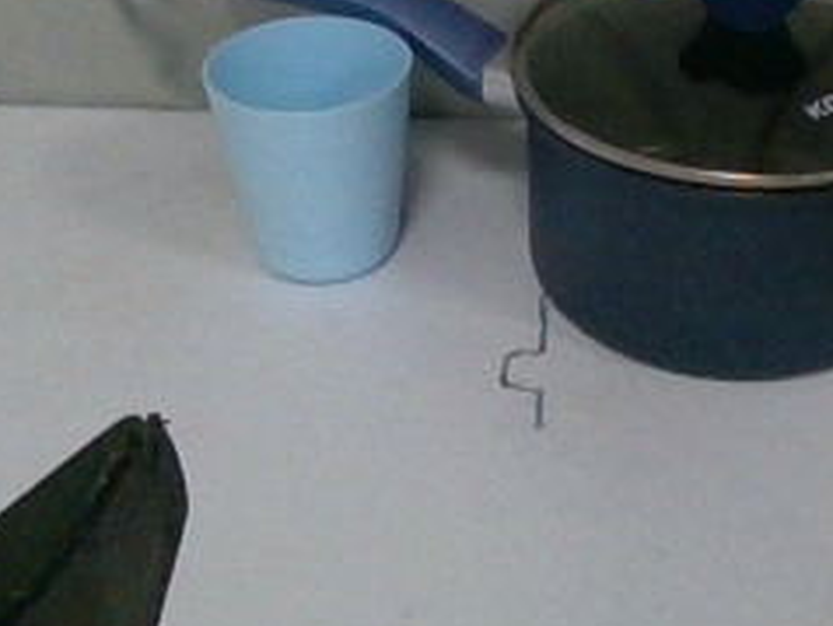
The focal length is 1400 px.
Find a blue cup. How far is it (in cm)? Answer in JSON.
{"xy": [341, 229], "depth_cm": 52.7}
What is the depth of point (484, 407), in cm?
48.5
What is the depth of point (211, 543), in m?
0.427
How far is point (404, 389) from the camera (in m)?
0.494
